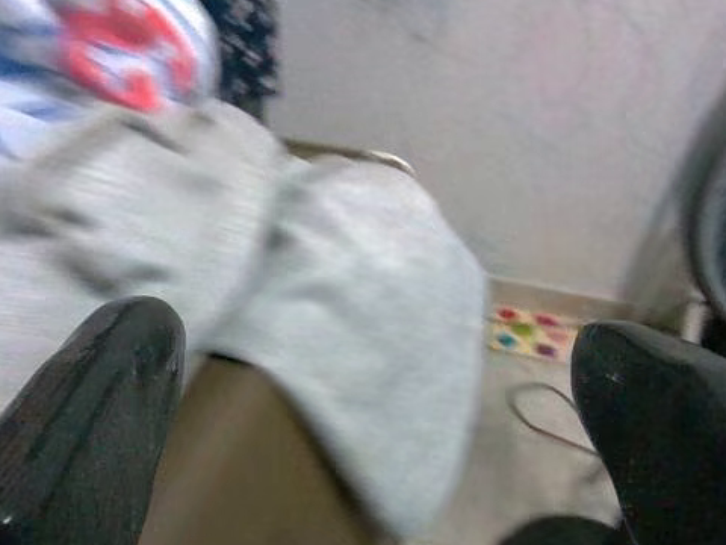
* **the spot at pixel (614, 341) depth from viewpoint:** 94 millimeters
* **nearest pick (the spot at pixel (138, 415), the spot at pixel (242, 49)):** the spot at pixel (138, 415)
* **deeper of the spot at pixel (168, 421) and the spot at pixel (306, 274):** the spot at pixel (306, 274)
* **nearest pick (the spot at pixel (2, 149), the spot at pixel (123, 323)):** the spot at pixel (123, 323)
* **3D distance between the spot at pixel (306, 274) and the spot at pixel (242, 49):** 970 millimeters
